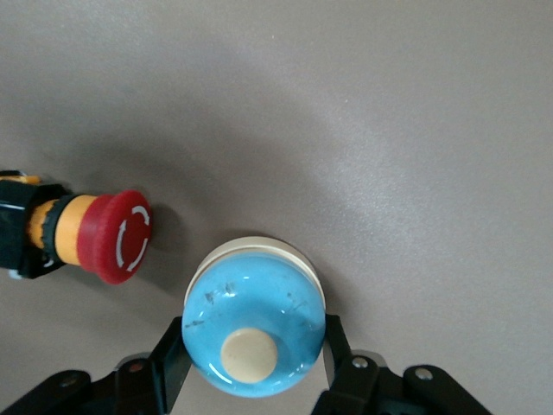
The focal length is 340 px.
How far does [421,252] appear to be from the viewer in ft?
0.522

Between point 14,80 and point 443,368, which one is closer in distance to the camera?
point 14,80

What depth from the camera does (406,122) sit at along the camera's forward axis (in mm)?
151

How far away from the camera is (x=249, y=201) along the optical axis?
0.155 m

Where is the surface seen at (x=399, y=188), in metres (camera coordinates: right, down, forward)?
(0.056, -0.009, 0.155)

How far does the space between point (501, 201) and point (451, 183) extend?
1.02 inches

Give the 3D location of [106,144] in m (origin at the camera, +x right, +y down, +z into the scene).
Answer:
(-0.078, -0.029, 0.151)

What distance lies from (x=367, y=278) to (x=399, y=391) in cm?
6.1

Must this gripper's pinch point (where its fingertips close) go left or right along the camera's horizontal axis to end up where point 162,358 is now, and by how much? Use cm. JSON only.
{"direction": "left", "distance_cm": 3.1}

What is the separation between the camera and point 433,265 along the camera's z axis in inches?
6.30

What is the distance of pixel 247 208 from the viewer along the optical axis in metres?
0.155

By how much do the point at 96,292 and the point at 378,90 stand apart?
16.3cm

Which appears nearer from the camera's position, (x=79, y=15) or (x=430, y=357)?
(x=79, y=15)

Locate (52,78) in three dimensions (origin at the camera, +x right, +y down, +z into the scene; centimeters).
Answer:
(-10.0, -5.8, 14.7)

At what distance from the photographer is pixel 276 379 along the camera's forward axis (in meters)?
0.126

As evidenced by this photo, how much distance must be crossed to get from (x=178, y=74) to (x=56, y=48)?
0.177ft

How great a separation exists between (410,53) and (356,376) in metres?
0.133

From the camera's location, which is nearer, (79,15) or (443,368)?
(79,15)

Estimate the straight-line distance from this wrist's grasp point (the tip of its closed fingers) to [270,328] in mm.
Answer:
44

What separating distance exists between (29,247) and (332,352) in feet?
0.409

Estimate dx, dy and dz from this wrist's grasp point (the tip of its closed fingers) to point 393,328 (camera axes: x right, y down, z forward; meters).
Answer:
(0.068, -0.001, 0.000)

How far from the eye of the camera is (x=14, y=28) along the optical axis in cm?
14.4

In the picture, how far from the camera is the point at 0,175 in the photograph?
0.140 m

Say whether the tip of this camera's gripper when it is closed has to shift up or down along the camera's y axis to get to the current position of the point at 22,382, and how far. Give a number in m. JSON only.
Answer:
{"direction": "down", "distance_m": 0.027}

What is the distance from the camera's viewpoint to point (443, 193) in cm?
15.5
